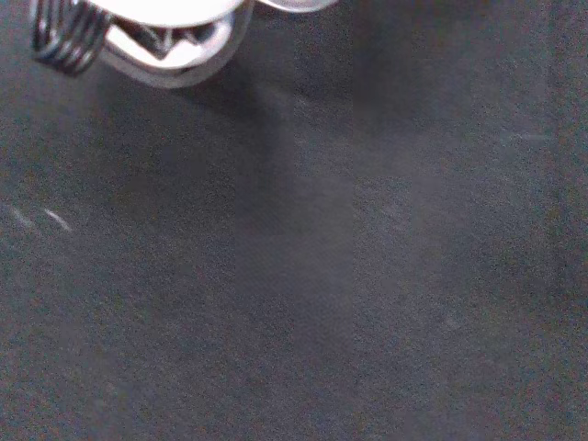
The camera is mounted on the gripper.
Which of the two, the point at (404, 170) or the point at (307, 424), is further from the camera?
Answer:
point at (404, 170)
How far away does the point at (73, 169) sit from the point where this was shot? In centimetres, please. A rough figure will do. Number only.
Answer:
11
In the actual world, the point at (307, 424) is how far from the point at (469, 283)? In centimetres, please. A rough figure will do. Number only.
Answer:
4
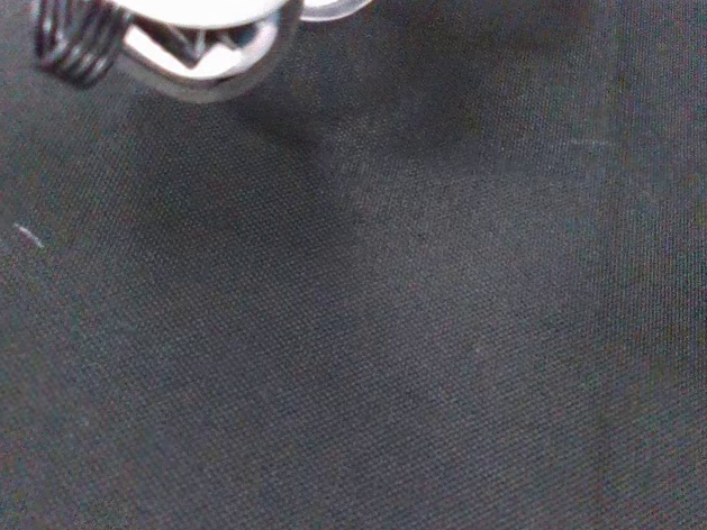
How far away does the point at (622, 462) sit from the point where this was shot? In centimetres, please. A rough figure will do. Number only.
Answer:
11
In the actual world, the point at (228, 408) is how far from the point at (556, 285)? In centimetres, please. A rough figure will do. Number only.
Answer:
6
